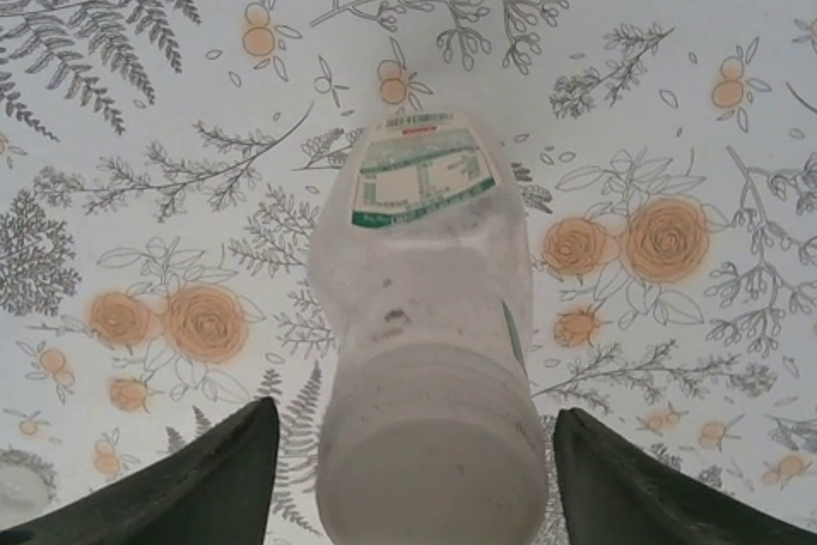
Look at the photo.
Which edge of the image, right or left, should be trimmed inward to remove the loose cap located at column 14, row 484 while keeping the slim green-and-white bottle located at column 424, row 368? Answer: left
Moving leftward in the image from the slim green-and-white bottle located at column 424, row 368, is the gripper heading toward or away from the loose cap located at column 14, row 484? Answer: toward
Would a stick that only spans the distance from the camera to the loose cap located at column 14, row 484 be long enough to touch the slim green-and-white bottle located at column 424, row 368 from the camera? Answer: yes
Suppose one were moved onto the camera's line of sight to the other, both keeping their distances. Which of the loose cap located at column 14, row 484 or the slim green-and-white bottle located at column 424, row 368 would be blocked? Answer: the loose cap
